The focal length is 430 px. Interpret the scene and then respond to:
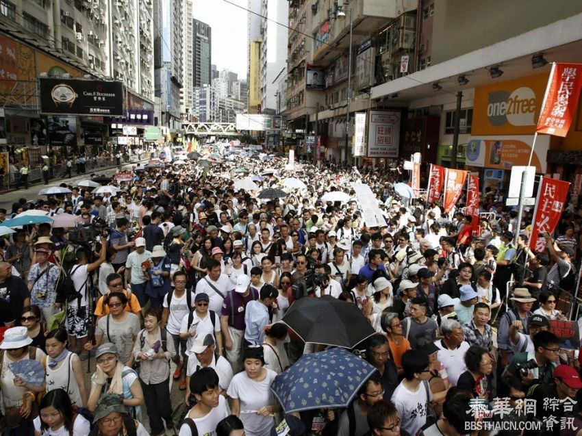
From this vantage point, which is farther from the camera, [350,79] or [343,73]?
[343,73]

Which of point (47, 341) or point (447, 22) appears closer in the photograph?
point (47, 341)

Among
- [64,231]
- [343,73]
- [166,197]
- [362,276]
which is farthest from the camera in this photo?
[343,73]

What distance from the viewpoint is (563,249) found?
24.7 ft

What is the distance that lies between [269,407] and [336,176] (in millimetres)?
22630

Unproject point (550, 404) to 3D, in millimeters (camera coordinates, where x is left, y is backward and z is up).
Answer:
(-2072, -3398, -1494)

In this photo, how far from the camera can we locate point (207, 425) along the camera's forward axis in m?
3.22

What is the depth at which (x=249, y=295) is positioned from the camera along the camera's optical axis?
5.15 meters

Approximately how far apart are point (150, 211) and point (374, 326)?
7.75 m

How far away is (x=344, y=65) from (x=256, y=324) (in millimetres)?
40313

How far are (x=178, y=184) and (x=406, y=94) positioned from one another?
14.7m

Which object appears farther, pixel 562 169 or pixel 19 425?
pixel 562 169

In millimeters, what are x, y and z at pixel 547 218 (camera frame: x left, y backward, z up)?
(-4642, -7695, -12)

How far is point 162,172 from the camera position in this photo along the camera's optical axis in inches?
872

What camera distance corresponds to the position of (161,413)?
4.48 metres

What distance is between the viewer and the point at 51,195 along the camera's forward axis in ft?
41.9

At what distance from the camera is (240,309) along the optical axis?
5055mm

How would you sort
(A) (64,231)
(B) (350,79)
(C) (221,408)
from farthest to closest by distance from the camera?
(B) (350,79)
(A) (64,231)
(C) (221,408)

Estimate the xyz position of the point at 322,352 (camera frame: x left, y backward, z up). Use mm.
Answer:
(-265, -3541, -1124)

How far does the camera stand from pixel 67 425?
10.5ft

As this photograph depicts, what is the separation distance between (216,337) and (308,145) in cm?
4760

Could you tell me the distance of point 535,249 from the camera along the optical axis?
7785 mm

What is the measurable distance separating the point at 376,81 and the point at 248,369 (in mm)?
30260
